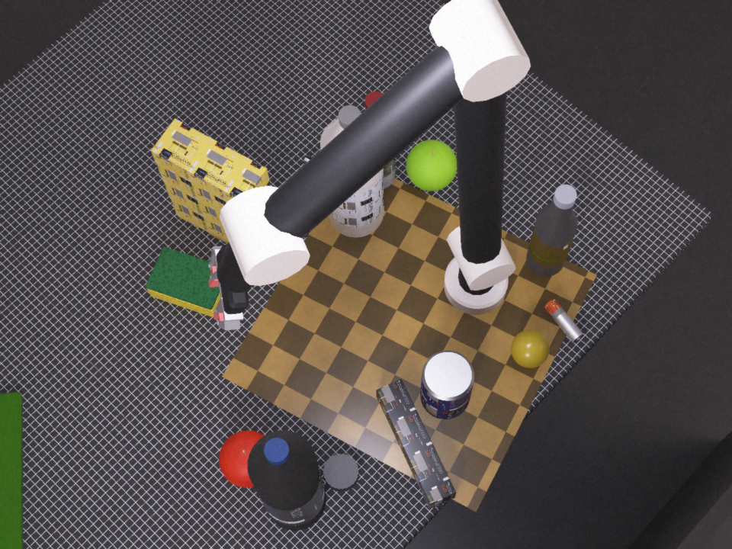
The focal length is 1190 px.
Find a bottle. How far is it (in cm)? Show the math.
Location: (553, 233)
Opposite edges: (535, 223), (573, 236)
Size in the image = sqrt((573 - 535)^2 + (236 - 223)^2) = 40 px
True size: about 5.8 cm
Distance from the camera = focal length * true size / size in the image = 1190 * 5.8 / 40 = 172.6 cm
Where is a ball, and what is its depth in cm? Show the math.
Location: (530, 348)
Opposite edges: (516, 362), (543, 335)
Size in the image = sqrt((543 - 516)^2 + (362 - 335)^2) = 38 px
True size: about 5.5 cm
Distance from the camera = focal length * true size / size in the image = 1190 * 5.5 / 38 = 172.2 cm
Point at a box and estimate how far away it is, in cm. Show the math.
Location: (415, 444)
Opposite edges: (388, 385), (443, 502)
Size in the image = sqrt((443 - 388)^2 + (502 - 385)^2) = 129 px
True size: about 18.7 cm
Distance from the camera = focal length * true size / size in the image = 1190 * 18.7 / 129 = 172.5 cm
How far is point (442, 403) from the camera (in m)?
1.673
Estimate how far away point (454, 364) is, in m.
1.671
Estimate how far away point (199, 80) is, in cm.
197.9
